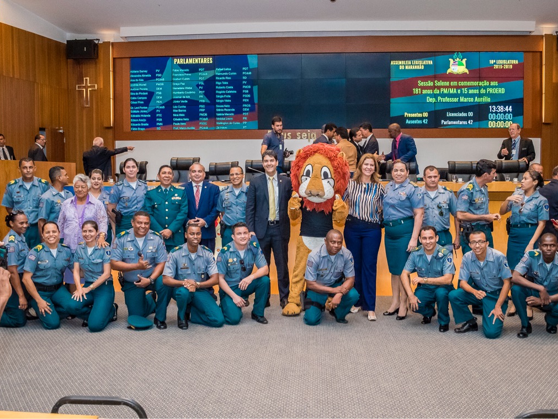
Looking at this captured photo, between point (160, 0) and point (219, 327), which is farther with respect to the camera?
point (160, 0)

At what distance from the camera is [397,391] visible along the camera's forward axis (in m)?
3.03

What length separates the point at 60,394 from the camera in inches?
119

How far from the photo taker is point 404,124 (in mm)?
9955

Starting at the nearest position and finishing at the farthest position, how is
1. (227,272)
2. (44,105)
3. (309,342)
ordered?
(309,342) < (227,272) < (44,105)

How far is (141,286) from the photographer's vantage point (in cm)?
467

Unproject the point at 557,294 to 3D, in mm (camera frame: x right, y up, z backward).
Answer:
(2257, -692, -4180)

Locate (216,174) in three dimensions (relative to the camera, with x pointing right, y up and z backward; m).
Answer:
(-0.83, 0.46, -6.96)

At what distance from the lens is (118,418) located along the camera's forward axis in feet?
8.91

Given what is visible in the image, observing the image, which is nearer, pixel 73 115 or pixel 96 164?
pixel 96 164

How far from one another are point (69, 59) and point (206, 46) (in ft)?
9.80

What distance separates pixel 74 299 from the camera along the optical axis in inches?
183

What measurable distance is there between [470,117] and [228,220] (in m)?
6.43

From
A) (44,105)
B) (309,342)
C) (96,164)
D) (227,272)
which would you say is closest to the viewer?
(309,342)

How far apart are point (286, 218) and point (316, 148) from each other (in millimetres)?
793

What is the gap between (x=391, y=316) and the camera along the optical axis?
493 cm

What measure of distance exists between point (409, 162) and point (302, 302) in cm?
316

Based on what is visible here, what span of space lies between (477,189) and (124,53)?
26.3ft

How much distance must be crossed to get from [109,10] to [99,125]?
7.88 feet

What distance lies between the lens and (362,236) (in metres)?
4.85

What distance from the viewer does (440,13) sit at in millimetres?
9427

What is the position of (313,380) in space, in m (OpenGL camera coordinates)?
(0.21, -1.06, -3.24)

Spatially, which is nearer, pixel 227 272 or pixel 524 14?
pixel 227 272
